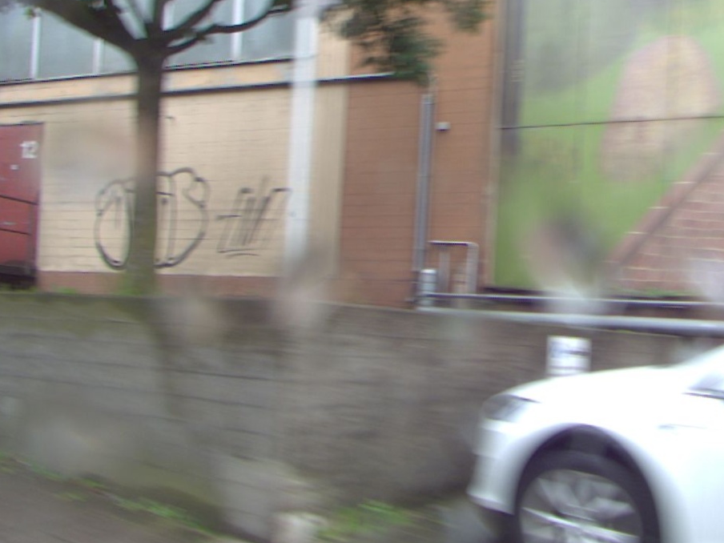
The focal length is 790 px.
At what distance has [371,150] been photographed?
1221 cm

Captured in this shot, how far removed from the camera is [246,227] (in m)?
13.2

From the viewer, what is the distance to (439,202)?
37.8 ft

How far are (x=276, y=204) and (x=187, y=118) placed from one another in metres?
2.35

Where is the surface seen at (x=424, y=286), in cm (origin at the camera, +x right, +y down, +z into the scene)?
(89, 20, 1117)

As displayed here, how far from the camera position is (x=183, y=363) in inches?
191

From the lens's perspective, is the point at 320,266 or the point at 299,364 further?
the point at 320,266

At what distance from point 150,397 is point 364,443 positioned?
1.34m

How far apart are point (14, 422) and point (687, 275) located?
7.75 m

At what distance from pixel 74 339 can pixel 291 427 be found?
81.5 inches

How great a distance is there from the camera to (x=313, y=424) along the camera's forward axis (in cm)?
442

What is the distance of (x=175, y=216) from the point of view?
45.9 ft

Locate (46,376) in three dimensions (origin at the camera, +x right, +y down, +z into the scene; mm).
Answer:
(-2121, 704, 5852)

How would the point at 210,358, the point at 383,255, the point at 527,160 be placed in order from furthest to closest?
1. the point at 383,255
2. the point at 527,160
3. the point at 210,358

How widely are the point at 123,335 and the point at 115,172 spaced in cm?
1002

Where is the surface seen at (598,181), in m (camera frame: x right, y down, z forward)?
(3.26, -1.21, 10.62)

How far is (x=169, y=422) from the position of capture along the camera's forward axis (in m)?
4.87

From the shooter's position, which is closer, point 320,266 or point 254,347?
point 254,347

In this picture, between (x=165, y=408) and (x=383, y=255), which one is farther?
(x=383, y=255)

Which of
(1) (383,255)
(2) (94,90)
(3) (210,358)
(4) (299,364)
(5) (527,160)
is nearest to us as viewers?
(4) (299,364)

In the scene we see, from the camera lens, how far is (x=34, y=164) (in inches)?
618

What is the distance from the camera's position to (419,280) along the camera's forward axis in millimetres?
11558

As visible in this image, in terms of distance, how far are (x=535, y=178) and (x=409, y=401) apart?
22.1 feet
